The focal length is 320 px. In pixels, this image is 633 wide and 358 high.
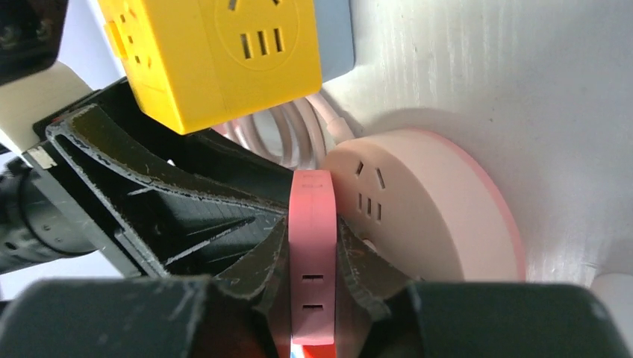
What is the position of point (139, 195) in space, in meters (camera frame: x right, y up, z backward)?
(-0.083, -0.007, -0.150)

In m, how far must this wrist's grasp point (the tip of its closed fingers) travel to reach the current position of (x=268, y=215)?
0.03

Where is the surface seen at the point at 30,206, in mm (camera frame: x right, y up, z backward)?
(-141, -14, -158)

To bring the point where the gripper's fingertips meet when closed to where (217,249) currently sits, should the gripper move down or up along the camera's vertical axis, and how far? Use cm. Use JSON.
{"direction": "down", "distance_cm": 2.0}

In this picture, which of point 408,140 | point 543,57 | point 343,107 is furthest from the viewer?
point 343,107

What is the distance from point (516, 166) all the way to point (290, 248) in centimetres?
8.5

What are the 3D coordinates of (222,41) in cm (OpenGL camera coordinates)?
(-2.9, 4.3, -10.0)

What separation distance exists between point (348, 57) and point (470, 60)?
5.4cm

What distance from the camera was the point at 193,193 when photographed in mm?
147

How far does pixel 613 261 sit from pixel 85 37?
81.1 centimetres

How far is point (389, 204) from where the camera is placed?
0.12 meters

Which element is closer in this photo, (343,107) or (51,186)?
(51,186)

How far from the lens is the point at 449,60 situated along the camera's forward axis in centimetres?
11.6

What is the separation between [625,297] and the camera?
0.09 metres

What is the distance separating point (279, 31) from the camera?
4.35 inches

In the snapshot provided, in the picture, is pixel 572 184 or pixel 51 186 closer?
pixel 572 184

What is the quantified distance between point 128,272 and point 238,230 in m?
0.06

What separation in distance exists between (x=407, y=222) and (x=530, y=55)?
0.06 meters

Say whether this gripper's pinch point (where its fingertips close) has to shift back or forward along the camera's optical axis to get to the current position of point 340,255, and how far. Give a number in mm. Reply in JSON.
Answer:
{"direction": "back", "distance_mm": 56}

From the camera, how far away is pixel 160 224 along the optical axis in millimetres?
158

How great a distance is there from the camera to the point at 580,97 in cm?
9.1

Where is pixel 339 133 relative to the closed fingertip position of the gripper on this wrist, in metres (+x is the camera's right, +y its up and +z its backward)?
(0.014, 0.043, -0.023)

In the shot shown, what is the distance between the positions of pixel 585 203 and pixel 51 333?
0.13 meters

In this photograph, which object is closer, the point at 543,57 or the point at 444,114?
the point at 543,57

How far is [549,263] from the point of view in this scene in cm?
12.0

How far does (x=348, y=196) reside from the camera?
13.1cm

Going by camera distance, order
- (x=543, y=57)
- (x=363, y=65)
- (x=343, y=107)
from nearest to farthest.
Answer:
(x=543, y=57), (x=363, y=65), (x=343, y=107)
